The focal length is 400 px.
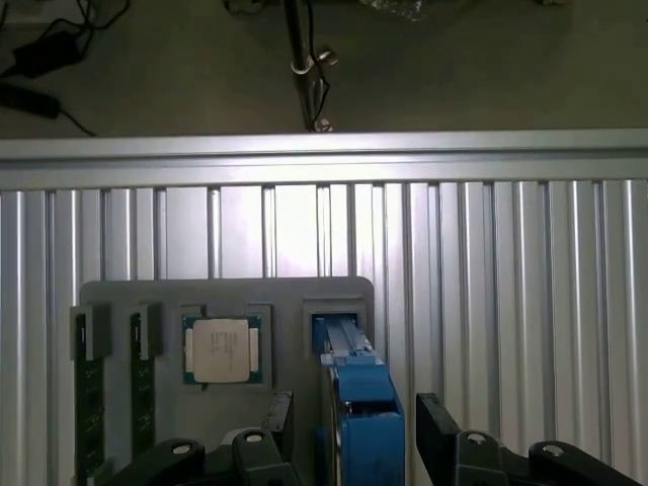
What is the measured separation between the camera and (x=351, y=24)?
3.607 ft

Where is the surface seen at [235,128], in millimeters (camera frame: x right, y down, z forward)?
(-245, -334, 1110)

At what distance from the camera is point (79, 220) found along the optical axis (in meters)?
0.286

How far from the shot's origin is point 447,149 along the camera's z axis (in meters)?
0.288

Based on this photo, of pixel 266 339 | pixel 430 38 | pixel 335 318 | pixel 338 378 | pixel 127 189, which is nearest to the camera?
pixel 338 378

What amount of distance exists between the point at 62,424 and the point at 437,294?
0.284 meters

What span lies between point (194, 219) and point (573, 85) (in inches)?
47.72

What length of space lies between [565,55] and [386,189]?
3.763ft

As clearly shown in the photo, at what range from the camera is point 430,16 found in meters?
1.102

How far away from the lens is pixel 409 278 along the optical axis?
28.5cm

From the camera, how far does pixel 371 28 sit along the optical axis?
3.604 feet

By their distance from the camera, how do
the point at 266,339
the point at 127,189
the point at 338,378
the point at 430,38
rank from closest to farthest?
1. the point at 338,378
2. the point at 266,339
3. the point at 127,189
4. the point at 430,38

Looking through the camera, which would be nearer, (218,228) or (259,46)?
(218,228)

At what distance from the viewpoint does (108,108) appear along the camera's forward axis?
1.117m

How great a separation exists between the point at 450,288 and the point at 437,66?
0.995 m

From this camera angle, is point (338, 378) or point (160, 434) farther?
point (160, 434)

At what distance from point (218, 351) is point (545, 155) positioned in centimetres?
27.0

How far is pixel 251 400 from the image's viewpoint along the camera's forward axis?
0.273 metres

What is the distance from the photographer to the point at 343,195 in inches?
11.32

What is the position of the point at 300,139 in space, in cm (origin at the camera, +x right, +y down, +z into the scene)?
(-1.7, -7.8, 28.8)

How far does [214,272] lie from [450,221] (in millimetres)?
174

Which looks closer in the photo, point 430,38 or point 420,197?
point 420,197

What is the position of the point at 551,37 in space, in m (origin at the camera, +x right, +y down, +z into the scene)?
(0.641, -0.590, 1.107)
